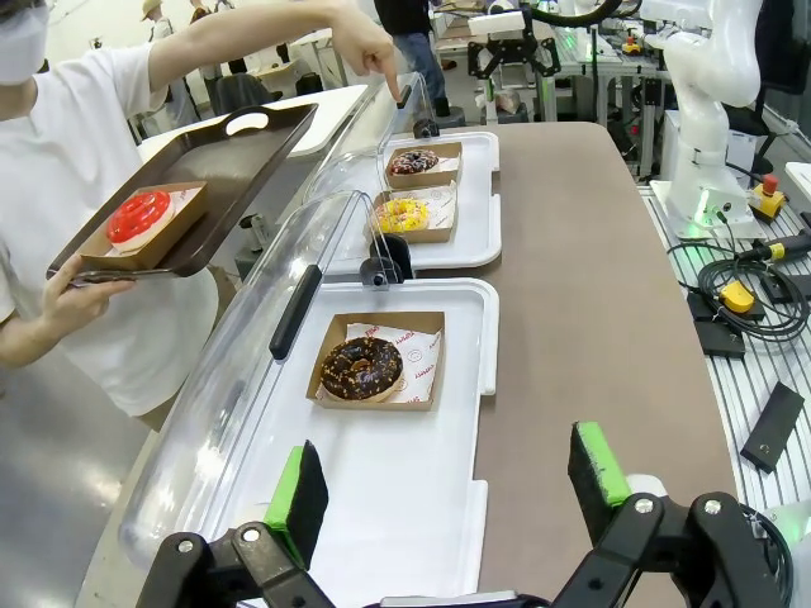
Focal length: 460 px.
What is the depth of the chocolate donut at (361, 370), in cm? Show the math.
Real span ≈ 9.0 cm
Edge pixels: (322, 369), (402, 369)
Span in the image = 402 - 322 = 80 px
Depth = focal length × real span / span in the image = 460 × 9.0 / 80 = 51.8 cm
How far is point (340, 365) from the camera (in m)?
0.513
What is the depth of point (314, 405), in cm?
51.4
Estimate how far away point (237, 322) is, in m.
0.379
